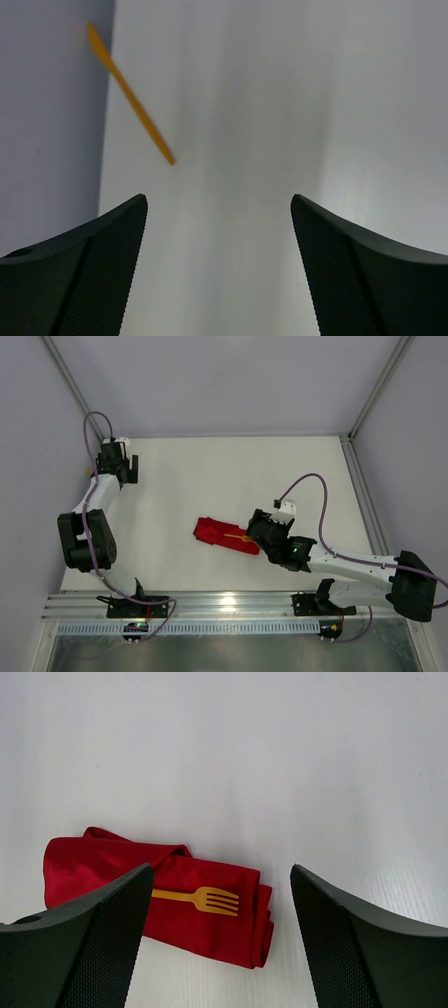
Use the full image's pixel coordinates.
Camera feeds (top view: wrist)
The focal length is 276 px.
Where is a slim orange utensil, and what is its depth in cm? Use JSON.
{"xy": [130, 94], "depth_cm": 29.4}
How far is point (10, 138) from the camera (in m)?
0.239
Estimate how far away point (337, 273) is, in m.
0.087
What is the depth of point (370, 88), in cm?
22.8
